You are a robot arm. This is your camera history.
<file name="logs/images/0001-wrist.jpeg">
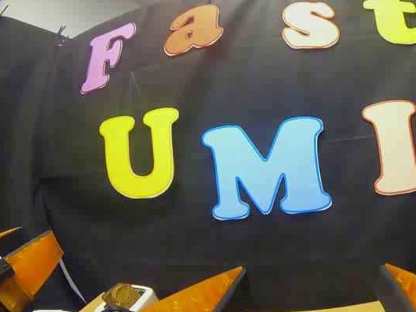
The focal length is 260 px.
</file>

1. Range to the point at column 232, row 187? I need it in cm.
71.9 cm.
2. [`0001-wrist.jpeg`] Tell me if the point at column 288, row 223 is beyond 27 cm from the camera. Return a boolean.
True
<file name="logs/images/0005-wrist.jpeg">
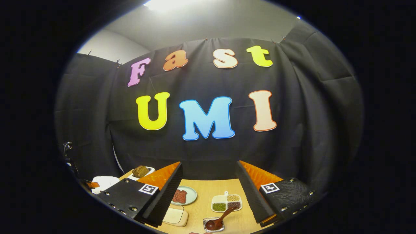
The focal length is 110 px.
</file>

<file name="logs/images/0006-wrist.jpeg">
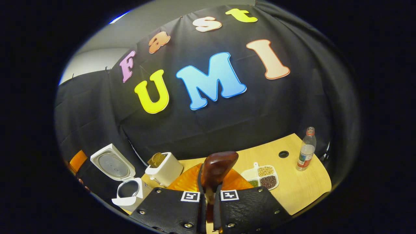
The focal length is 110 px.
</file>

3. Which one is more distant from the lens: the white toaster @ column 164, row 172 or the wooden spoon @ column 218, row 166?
The white toaster.
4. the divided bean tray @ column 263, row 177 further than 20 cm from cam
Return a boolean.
True
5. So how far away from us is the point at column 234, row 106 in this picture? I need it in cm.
56.6 cm.
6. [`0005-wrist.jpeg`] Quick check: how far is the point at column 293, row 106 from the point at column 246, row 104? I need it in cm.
37.6 cm.
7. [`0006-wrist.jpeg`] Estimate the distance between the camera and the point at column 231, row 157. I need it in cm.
8.0 cm.
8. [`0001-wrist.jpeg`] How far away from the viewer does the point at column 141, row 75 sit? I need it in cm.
87.4 cm.
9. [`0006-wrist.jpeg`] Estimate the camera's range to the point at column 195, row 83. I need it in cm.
58.2 cm.
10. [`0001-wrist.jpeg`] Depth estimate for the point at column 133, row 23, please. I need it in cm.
92.6 cm.
